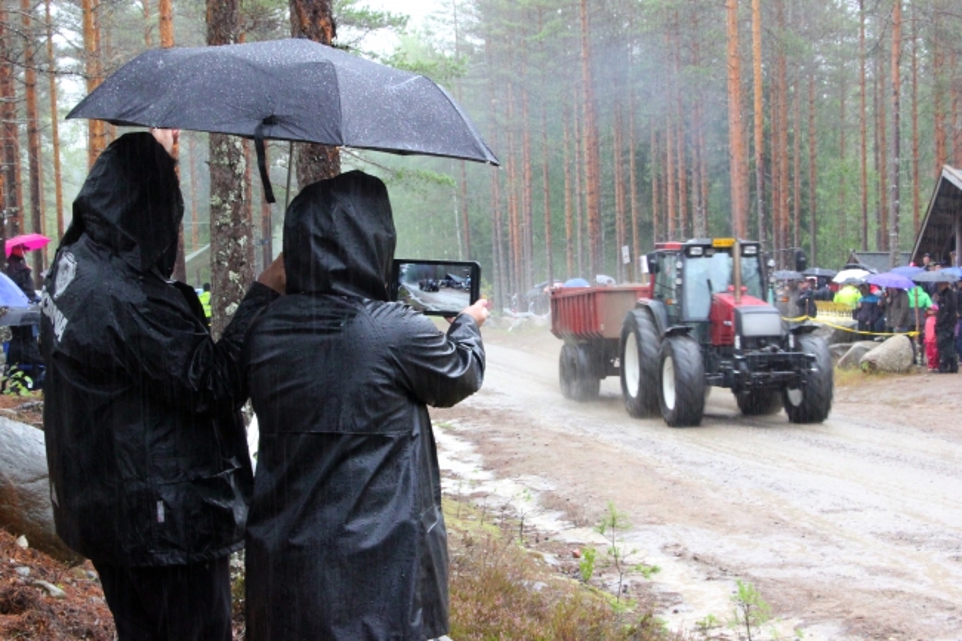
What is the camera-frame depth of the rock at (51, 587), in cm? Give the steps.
Edge pixels: (33, 580), (65, 597)
Physical span parallel to the image plane: about 17.2 cm
Apparent span = sqrt((65 - 33)^2 + (597 - 580)^2) = 36 px
Focal length: about 1020 px
Depth = focal length * physical span / apparent span = 1020 * 17.2 / 36 = 487.3 cm
